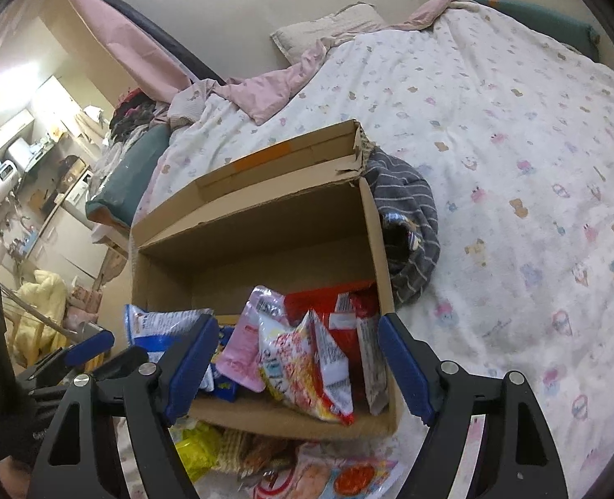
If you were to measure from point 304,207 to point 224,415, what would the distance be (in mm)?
197

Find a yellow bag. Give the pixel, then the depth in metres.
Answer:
(197, 447), 0.185 metres

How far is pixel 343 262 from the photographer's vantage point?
0.27m

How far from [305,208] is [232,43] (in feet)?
4.92

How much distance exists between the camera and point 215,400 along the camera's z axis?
22.5cm

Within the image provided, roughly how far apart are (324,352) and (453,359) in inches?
4.96

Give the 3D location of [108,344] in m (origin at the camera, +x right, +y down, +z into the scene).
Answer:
(-0.188, 0.091, 0.174)

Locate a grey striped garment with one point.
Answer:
[412, 224]

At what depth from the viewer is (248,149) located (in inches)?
22.14

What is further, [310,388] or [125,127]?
[125,127]

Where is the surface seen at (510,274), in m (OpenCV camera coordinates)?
(0.203, 0.024, 0.192)

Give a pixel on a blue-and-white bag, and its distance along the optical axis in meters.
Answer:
[164,327], 0.221 meters

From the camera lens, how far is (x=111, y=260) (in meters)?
2.02

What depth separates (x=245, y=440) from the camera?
0.19 m

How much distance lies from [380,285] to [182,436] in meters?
0.27

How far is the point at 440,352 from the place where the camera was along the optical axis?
0.20 metres

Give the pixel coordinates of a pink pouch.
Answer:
(242, 348)

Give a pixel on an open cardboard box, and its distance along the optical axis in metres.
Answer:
(176,240), 0.256 metres

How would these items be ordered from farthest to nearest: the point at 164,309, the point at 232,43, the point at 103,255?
the point at 103,255, the point at 232,43, the point at 164,309

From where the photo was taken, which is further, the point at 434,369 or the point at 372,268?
the point at 372,268

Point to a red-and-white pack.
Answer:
(333, 480)

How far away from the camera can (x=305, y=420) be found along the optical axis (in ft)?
0.54

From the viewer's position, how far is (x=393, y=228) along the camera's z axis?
23.8cm
